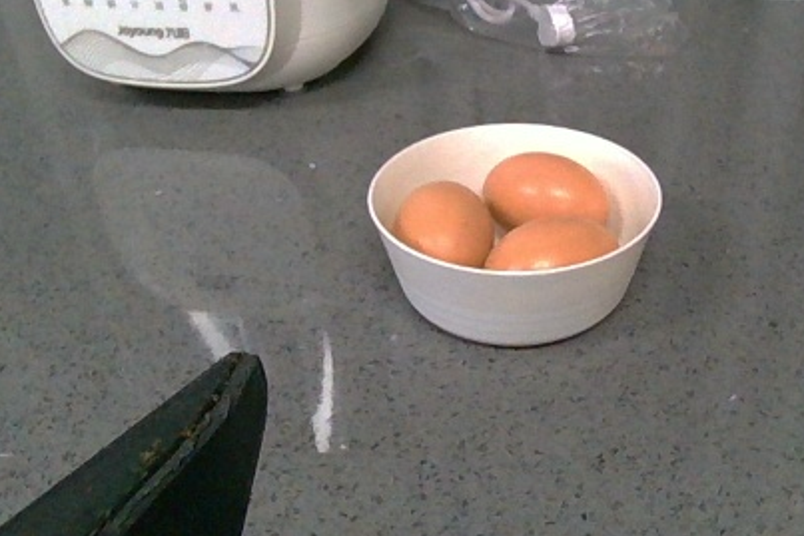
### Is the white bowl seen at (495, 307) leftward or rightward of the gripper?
left

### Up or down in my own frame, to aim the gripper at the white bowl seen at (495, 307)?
down

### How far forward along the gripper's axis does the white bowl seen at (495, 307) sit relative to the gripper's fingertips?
roughly 0.159 meters

